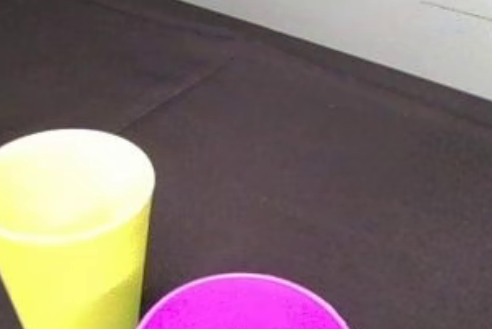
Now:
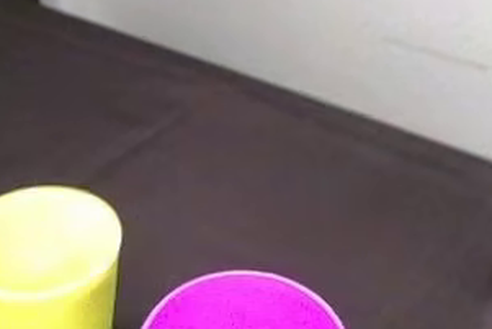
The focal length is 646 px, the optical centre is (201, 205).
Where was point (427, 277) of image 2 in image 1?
[484, 239]
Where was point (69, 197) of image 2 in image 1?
[97, 138]
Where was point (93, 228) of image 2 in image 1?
[123, 171]
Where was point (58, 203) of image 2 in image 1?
[84, 144]
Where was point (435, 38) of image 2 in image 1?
[479, 0]
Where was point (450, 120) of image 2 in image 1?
out of view
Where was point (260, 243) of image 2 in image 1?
[300, 202]
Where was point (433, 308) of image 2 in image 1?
out of view
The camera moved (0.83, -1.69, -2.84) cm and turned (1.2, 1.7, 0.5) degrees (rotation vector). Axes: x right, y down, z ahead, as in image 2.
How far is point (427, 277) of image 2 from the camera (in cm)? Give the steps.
In image 1: (484, 239)
Lens distortion: small
Without the rotation = (484, 239) rotated by (-1.2, -1.7, -0.5) degrees = (462, 250)
Parallax in x = 462 - 427 = 35 px
Pixels from centre = 462 - 201 = 261 px
Depth = (focal length * move right - pixels from centre * move ahead) / parallax = (646 * 0.83 - 261 * (-2.84)) / 35 = (536.18 - (-741.24)) / 35 = 1277.42 / 35 = 36.5 cm
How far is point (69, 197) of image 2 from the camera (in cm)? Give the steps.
In image 1: (97, 138)
Lens distortion: small
Without the rotation = (97, 138) rotated by (-1.2, -1.7, -0.5) degrees = (77, 152)
Parallax in y = 152 - 197 = -45 px
Pixels from centre = 152 - 205 = -53 px
Depth = (focal length * move down - pixels from centre * move ahead) / parallax = (646 * (-1.69) - (-53) * (-2.84)) / (-45) = (-1091.74 - 150.52) / (-45) = -1242.26 / (-45) = 27.6 cm
